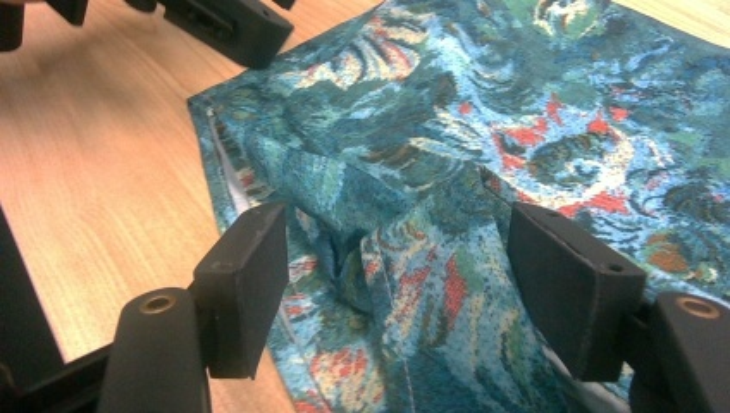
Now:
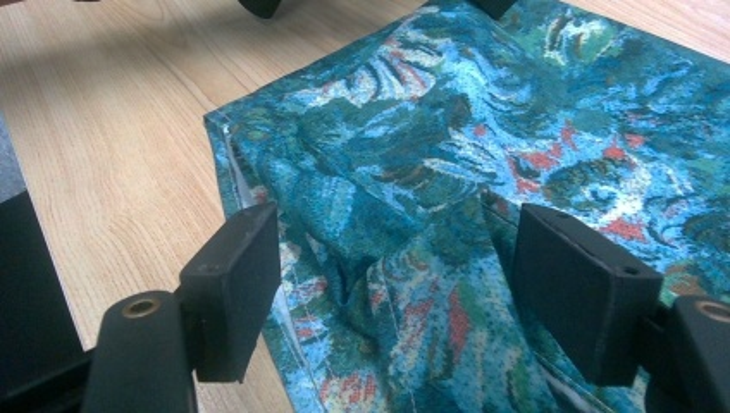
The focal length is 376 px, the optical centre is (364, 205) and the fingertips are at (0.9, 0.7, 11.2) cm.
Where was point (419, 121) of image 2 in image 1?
[405, 102]
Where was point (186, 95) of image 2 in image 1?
[158, 82]
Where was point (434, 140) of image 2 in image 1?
[420, 119]
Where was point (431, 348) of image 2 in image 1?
[425, 316]
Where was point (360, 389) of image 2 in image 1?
[351, 363]
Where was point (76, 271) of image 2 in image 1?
[46, 259]
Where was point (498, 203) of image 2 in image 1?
[491, 180]
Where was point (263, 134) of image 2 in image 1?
[248, 114]
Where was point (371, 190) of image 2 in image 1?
[359, 167]
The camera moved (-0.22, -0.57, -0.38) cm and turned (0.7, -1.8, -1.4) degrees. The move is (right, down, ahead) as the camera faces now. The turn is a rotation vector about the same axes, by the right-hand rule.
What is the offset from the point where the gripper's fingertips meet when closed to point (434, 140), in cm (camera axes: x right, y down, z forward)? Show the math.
Same point in image 1: (420, 119)
Lens distortion: small
With the camera's turn undone = (420, 119) rotated by (-0.7, 1.8, 1.4) degrees = (434, 125)
Shift in y = 125 - 140 = -15 px
Pixels from centre = 125 - 205 = -80 px
Depth = (focal length · move down - pixels from centre · move ahead) / shift = (376 · (-0.57) - (-80) · (-0.38)) / (-15) = (-214.32 - 30.4) / (-15) = -244.72 / (-15) = 16.3 cm
Right of the camera = (x - centre x) · depth / focal length = (434 - 364) · 16.3 / 376 = 3.0 cm
Down from the camera = (y - centre y) · depth / focal length = (140 - 205) · 16.3 / 376 = -2.8 cm
From the fingertips = (right, down, depth) - fingertips = (3.0, -2.8, 16.3) - (0.9, 0.7, 11.2) = (2.1, -3.5, 5.1) cm
Would closing now pinch that exact spot? no
